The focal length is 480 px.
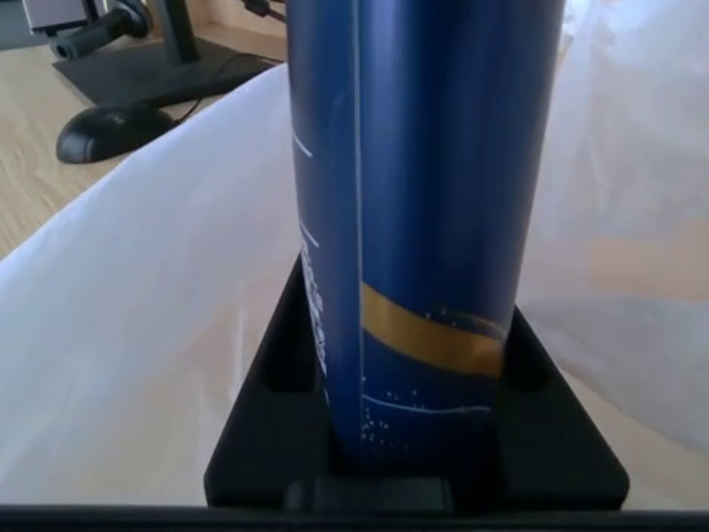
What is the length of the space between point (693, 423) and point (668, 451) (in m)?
0.018

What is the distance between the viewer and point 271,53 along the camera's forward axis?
0.565m

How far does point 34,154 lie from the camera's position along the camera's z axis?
1.234ft

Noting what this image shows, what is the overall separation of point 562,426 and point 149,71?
56.7 cm

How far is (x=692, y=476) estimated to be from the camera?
151mm

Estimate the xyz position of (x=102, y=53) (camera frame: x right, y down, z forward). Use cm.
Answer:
(-31.6, -26.6, 59.8)

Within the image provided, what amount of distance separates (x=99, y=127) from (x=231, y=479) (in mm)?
378

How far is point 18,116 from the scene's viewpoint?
446mm

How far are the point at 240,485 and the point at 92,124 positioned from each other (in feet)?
1.256

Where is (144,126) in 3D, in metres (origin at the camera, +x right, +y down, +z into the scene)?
(-0.171, -0.113, 0.388)

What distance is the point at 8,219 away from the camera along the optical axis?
29.3 centimetres

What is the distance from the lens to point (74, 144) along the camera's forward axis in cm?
35.8

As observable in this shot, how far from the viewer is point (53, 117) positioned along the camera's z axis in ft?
1.446

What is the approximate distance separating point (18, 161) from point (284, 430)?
1.301ft

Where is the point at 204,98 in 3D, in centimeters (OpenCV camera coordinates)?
(-15.0, -16.8, 48.0)

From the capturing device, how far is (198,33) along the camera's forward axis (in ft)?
2.135

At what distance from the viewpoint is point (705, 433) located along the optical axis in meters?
0.164
